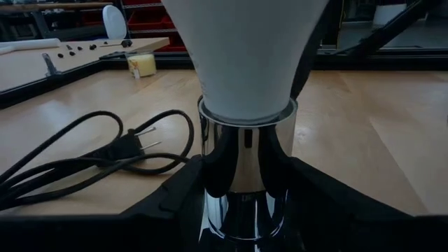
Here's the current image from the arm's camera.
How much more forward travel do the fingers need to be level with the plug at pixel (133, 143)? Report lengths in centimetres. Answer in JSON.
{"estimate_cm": 8.1}
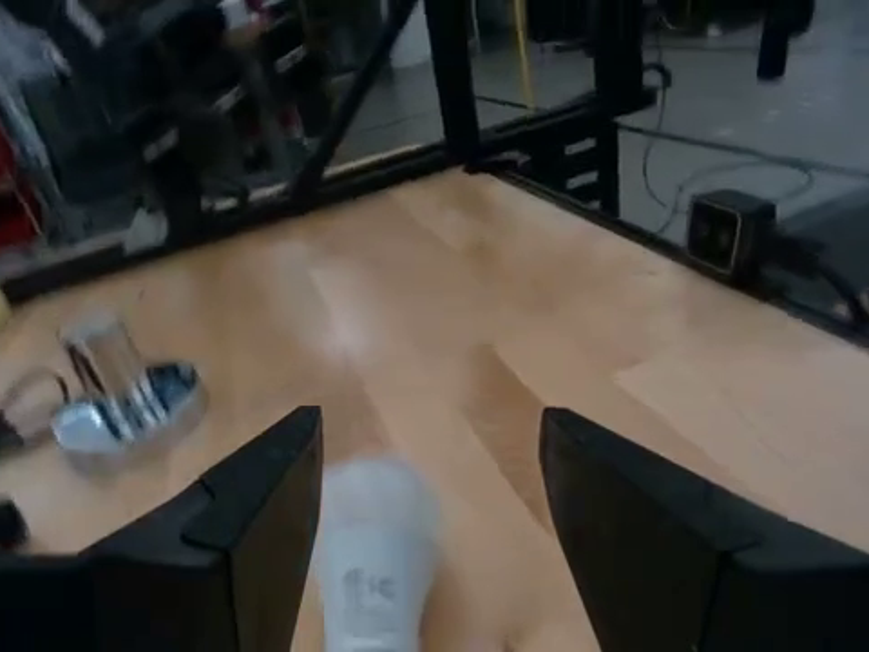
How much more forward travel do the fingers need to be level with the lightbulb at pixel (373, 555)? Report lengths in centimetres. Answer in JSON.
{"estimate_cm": 7.8}
